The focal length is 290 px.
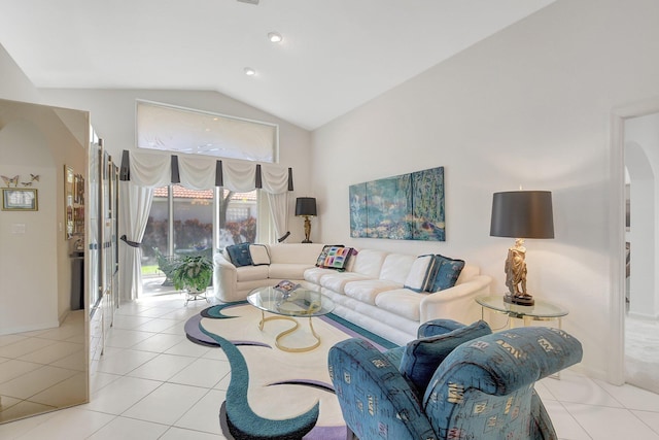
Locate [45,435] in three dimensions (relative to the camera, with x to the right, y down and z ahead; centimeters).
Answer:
(-165, 126, 172)

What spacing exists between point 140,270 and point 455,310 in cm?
460

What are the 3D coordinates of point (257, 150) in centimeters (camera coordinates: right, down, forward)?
(-139, -134, 571)

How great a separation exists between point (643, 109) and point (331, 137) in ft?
13.6

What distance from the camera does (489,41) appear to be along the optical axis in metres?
2.96

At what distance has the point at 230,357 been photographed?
2.66 meters

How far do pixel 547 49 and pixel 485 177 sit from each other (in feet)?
3.88

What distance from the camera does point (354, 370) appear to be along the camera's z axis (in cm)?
125

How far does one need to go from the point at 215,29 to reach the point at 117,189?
2.61m

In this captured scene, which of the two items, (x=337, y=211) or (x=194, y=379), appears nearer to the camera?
(x=194, y=379)

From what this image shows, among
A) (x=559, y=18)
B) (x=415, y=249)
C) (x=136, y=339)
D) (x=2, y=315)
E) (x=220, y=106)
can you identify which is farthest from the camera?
(x=220, y=106)

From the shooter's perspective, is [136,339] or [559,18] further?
[136,339]

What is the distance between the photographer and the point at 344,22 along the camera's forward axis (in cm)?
304

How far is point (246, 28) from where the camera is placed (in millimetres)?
3324

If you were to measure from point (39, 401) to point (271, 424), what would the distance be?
1.56m

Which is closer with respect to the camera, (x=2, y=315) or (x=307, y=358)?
(x=2, y=315)

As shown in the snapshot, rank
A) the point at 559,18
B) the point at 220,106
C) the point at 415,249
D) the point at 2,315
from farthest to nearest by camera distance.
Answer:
the point at 220,106
the point at 415,249
the point at 559,18
the point at 2,315

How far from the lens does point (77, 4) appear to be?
8.95 ft

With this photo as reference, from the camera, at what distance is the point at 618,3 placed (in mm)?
2162

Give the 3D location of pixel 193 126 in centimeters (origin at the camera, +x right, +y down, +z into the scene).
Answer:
(-238, -163, 513)

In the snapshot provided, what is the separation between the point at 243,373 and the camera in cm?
238

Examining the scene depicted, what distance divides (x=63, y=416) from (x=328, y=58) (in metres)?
4.11

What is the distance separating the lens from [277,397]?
6.75 ft
